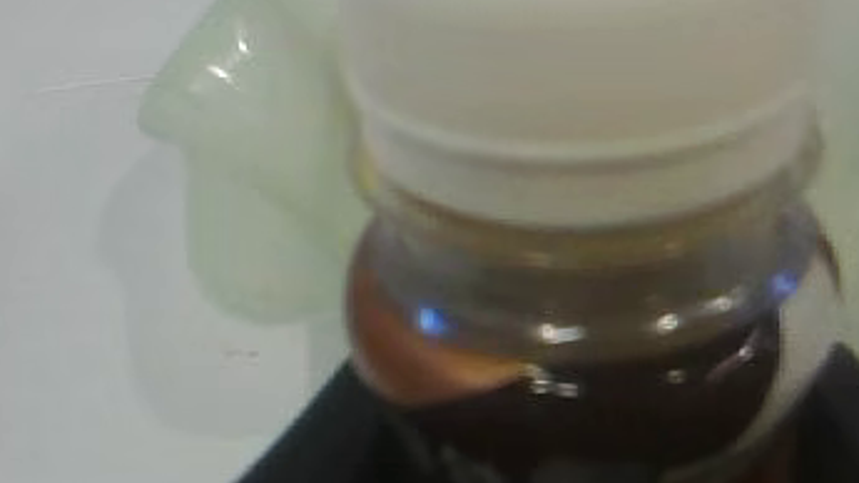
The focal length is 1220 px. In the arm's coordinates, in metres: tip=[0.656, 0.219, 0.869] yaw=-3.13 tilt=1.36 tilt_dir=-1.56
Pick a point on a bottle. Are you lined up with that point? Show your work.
Bottle: at (578, 275)
Going straight down, the gripper lands: below the picture
Gap right in the picture ≈ -0.002 m
Gap up in the picture ≈ -0.015 m (measured parallel to the ground, though from here the point appears above the landing spot)
Picture right, in the arm's axes = (cos(yaw), sin(yaw)) = (cos(-3.13), sin(-3.13)) = (-1.000, -0.012)
Picture up, in the arm's axes = (-sin(yaw), cos(yaw)) = (0.012, -1.000)
Move = gap right × picture right + gap up × picture up = -0.002 × (-1.000, -0.012) + (-0.015) × (0.012, -1.000) = (0.002, 0.015) m
Goal = tip + move = (0.656, 0.219) + (0.002, 0.015) = (0.658, 0.234) m
Length of the move = √(0.002² + 0.015²) = 0.015 m
Lined up (within 0.02 m)? 0.015 < 0.02, so yes
